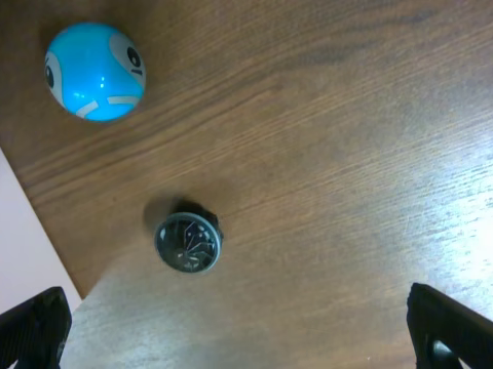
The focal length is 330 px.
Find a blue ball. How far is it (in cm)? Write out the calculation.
Position in the image: (93, 62)
Edge pixels: (45, 72), (145, 72)
Apparent size = 145 - 45 = 100 px
True size: about 5.8 cm
Distance from the camera = focal length * true size / apparent size = 330 * 5.8 / 100 = 19.1 cm
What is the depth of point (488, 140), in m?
0.221
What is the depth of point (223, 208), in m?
0.266
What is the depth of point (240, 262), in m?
0.279
